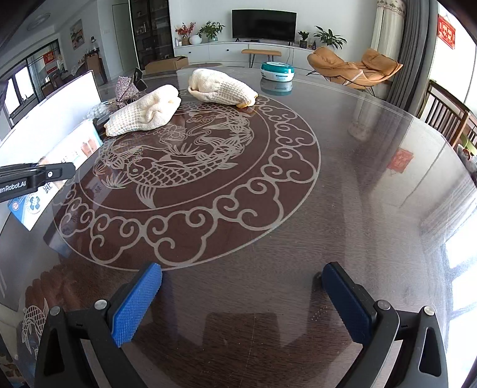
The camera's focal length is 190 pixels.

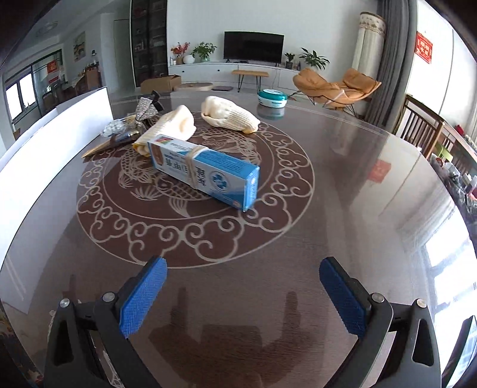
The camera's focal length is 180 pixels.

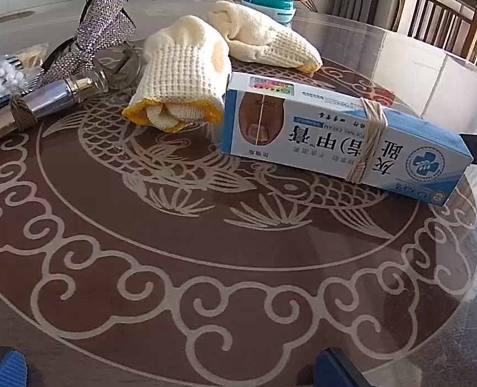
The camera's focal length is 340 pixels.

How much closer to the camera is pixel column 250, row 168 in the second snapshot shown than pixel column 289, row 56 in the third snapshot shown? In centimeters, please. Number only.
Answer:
13
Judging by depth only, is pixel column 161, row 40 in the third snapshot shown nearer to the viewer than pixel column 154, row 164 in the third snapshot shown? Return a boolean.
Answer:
false
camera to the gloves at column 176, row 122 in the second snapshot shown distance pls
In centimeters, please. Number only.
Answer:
24
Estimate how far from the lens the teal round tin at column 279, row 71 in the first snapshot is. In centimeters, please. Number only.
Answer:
33
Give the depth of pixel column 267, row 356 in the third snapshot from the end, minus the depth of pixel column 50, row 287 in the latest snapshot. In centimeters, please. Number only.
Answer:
-4
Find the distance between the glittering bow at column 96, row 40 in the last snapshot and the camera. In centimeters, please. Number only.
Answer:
19
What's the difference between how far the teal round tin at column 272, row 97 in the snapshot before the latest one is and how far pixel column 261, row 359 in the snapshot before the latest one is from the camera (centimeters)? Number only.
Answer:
28
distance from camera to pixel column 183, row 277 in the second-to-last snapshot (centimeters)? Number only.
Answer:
13
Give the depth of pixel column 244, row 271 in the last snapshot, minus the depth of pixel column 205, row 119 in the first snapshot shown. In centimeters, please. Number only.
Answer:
-10
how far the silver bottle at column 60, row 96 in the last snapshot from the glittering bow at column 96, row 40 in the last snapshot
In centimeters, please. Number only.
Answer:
4
